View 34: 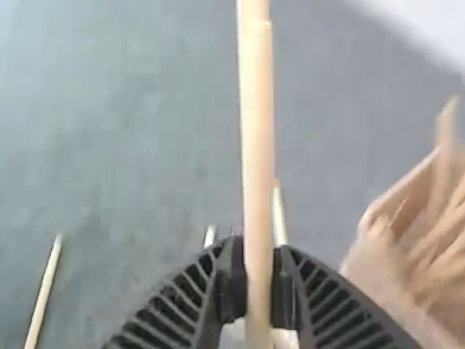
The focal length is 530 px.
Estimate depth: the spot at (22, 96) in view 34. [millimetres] Roughly 432 mm.
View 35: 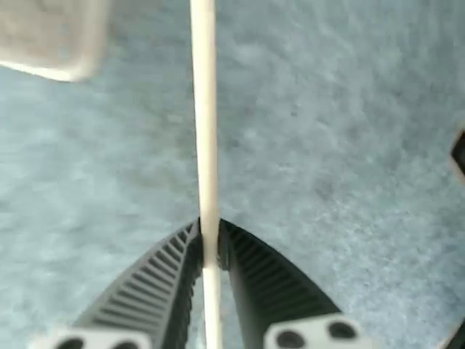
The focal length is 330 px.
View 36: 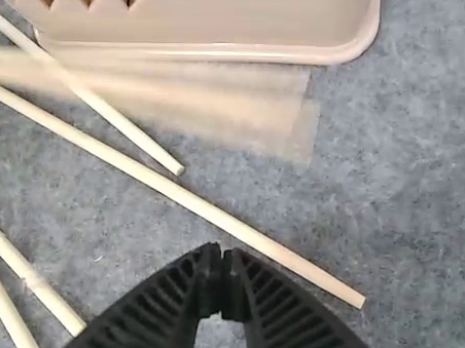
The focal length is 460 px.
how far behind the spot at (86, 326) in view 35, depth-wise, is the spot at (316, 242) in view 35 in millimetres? I'd say 96 mm.
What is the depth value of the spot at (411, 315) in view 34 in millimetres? About 212 mm.
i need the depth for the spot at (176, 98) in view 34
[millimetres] Roughly 443 mm from the viewpoint.
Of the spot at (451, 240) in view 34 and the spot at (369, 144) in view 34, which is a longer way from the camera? The spot at (369, 144) in view 34 is deeper.
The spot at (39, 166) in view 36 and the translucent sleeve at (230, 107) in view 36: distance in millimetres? Somewhere around 79 mm.
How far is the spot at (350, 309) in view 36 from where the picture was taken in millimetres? It's about 148 mm away.
